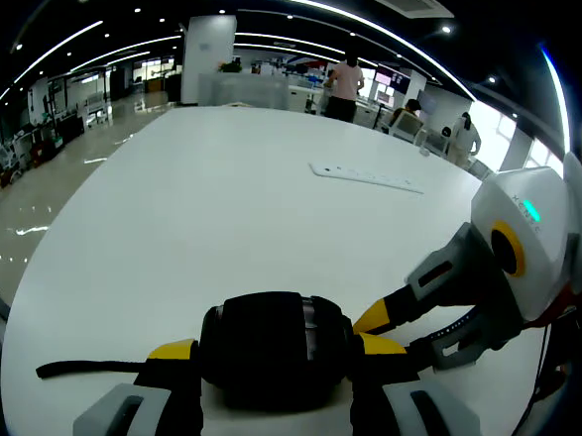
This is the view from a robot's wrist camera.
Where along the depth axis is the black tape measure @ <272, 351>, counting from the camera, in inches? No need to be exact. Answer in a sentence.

The distance from the camera to the black tape measure @ <272, 351> is 3 inches.

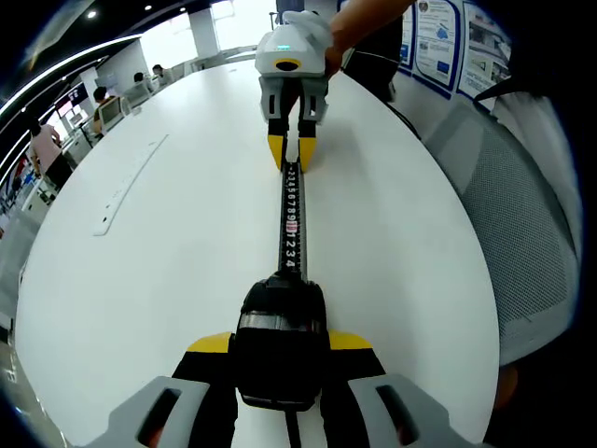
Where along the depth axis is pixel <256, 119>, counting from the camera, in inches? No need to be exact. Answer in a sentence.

The distance from the camera to pixel <256, 119> is 14 inches.

